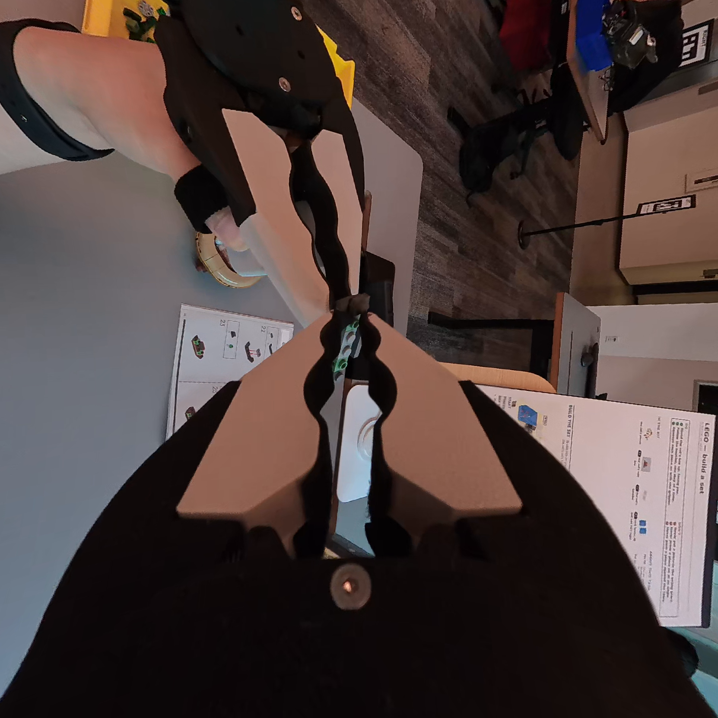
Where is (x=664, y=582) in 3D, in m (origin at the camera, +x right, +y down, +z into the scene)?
(0.401, 0.294, 0.474)

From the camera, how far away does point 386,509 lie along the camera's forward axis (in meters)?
0.077

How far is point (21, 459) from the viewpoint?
1.153 ft

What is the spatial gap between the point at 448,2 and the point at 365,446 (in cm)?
275.3

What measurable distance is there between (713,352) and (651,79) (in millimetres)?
2547

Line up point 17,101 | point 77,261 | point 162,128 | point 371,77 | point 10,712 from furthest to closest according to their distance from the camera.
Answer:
point 371,77 → point 77,261 → point 17,101 → point 162,128 → point 10,712

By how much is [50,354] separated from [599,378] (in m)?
4.653

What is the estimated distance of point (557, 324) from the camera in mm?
1527

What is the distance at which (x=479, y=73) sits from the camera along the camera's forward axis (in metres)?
2.355

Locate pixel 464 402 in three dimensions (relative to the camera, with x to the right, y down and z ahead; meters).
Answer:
(0.026, 0.011, 0.089)

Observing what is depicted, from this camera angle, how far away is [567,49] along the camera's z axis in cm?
168.1

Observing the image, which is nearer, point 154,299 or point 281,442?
point 281,442

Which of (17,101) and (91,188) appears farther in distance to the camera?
(91,188)

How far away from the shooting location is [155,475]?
0.071 metres

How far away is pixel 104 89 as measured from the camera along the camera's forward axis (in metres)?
0.157

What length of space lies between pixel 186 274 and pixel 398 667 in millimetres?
489

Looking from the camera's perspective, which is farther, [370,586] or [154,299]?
[154,299]

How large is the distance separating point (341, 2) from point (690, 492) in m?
2.076

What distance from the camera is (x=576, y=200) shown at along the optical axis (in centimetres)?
421.3

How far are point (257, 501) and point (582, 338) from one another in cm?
205.6

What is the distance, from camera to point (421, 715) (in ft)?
0.135

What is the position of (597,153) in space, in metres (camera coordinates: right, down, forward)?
(3.323, -2.868, 4.760)

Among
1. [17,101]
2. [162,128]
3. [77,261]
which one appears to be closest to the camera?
[162,128]
